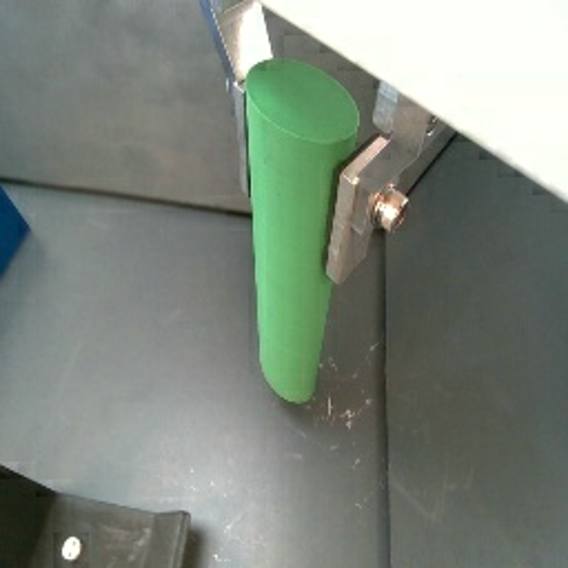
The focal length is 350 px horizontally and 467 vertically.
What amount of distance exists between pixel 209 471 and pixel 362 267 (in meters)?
0.18

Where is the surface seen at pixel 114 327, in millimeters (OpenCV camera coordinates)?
(-138, 26, 293)

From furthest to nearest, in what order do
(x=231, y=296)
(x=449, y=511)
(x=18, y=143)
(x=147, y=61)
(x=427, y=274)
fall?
1. (x=18, y=143)
2. (x=147, y=61)
3. (x=231, y=296)
4. (x=427, y=274)
5. (x=449, y=511)

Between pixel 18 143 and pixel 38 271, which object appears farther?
pixel 18 143

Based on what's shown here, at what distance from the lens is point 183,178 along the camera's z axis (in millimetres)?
339

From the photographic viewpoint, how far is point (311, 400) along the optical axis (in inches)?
10.26

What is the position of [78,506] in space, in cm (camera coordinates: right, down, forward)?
(-13.1, 10.9, 22.6)

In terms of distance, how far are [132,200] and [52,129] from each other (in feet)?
0.32

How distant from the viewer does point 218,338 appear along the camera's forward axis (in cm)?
28.5

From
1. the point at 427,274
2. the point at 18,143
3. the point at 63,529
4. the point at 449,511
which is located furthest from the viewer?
the point at 18,143

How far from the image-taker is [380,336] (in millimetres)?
282

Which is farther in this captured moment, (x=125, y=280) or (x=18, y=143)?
(x=18, y=143)

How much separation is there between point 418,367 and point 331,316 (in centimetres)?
7.8

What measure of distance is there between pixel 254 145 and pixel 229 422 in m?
0.17

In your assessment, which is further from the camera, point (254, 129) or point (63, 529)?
point (63, 529)

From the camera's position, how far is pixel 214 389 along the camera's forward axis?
26.7cm

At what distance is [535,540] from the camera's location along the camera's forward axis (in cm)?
16.1

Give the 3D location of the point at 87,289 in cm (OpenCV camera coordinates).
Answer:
(-17.0, 0.2, 31.0)

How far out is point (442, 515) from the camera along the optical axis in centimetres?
19.3

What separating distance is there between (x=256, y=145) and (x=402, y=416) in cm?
17.3

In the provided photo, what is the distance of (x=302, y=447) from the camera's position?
0.25 m

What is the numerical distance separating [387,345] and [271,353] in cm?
10.8

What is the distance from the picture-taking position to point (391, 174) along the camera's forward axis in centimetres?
11.1
